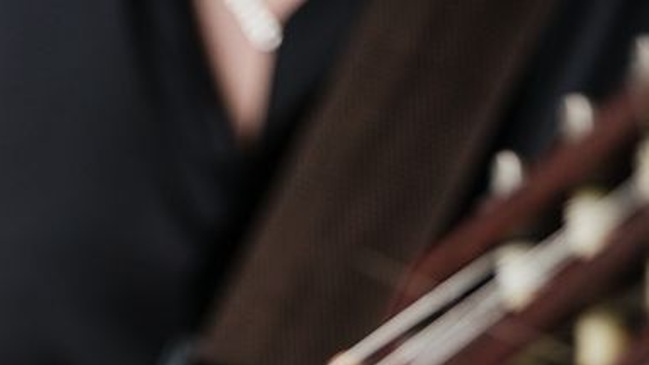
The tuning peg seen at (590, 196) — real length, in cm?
~4.5 centimeters
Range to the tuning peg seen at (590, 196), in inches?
~27.8 inches
